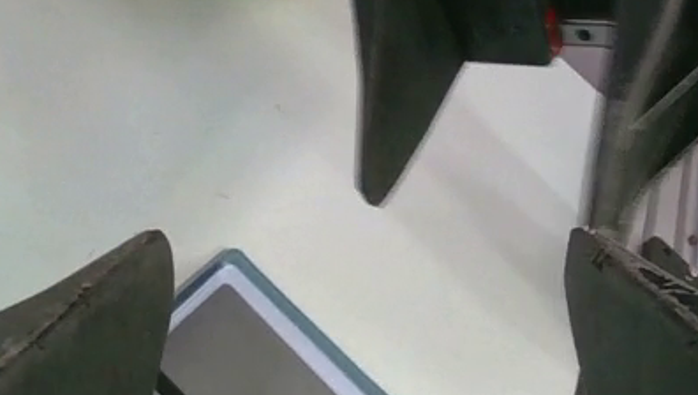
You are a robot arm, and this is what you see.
- What's the range from the camera to the point at <164, 244>, in mm? Answer in a sentence.
- That's 147 millimetres.
- What's the spatial distance between the point at <552, 376> and the point at <547, 117>, in mm? Tell me briefly.
- Roughly 231 millimetres.
- Kindly provide the distance between the point at <268, 290> and the point at <53, 44>. Report lengths in mm. Tell me briefly.
- ~150 millimetres
